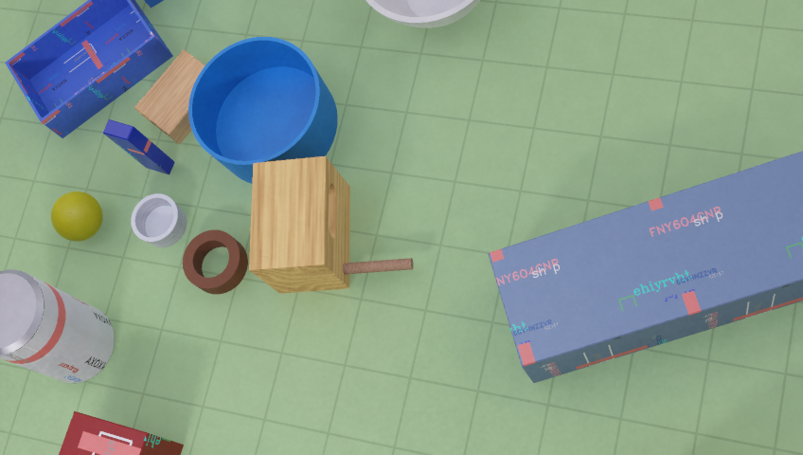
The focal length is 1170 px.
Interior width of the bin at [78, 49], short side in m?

0.071 m.

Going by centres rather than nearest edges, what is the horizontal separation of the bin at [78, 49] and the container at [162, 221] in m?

0.175 m.

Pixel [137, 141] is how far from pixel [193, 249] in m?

0.099 m.

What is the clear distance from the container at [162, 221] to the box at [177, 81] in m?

0.053 m.

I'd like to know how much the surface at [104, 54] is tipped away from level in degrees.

0°.

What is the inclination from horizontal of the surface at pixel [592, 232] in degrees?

0°.

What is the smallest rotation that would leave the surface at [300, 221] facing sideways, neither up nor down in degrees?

90°.

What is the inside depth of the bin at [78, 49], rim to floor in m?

0.036 m.

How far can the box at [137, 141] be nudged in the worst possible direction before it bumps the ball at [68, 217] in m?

0.048 m.

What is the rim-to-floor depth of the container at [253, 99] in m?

0.048 m.

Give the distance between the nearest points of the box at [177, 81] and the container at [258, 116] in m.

0.007 m.

